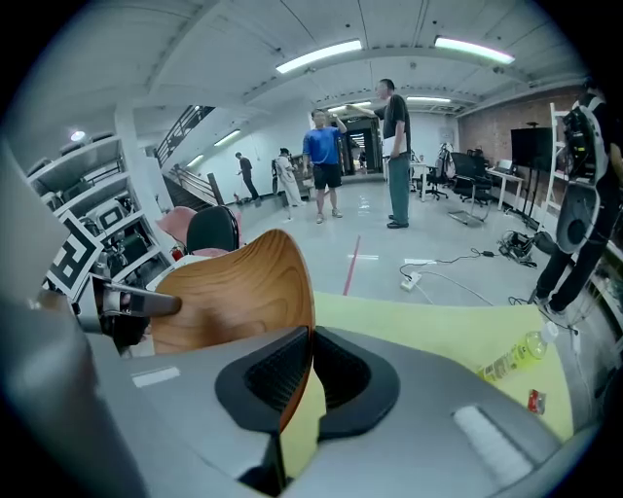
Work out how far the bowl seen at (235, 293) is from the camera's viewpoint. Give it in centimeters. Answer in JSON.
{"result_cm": 16.3}

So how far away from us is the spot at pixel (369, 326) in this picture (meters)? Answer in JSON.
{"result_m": 0.372}

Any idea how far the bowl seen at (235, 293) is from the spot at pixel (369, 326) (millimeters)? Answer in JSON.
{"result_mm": 362}

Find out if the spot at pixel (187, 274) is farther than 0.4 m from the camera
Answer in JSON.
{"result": false}

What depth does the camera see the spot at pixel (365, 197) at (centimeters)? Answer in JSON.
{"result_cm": 317.0}

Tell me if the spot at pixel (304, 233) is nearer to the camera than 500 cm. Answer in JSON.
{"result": true}

